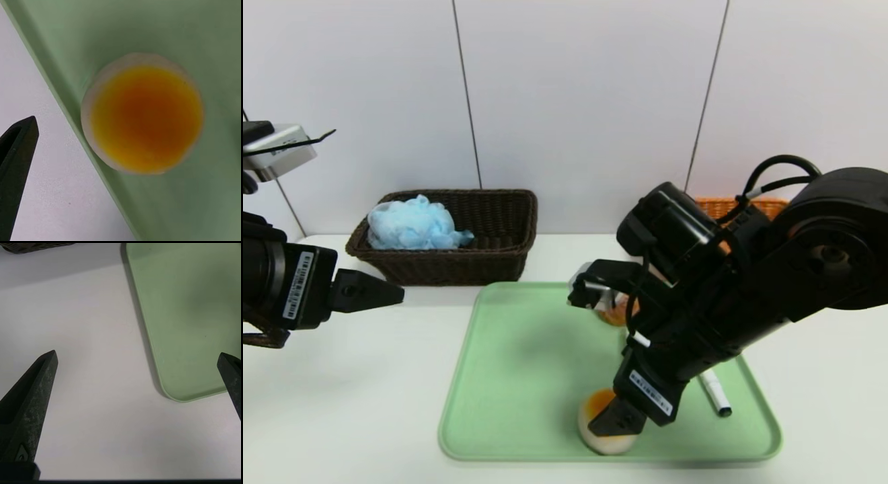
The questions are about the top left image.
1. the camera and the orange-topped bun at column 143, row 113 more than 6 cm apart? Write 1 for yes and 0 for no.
1
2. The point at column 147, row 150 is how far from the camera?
15.3 cm
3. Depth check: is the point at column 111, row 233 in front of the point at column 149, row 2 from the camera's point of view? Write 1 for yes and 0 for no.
0
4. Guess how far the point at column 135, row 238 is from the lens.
20.0 cm
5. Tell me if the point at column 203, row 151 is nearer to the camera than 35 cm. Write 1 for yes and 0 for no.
1
